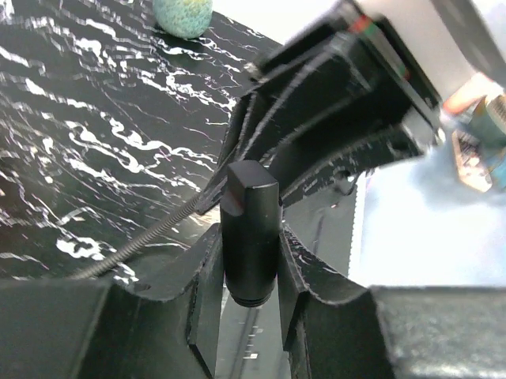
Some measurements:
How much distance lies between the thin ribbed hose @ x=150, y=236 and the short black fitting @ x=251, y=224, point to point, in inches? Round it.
Estimated: 11 inches.
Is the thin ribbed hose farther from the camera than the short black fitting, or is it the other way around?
Looks like the thin ribbed hose.
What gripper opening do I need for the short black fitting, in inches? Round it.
Looks like 1 inch.
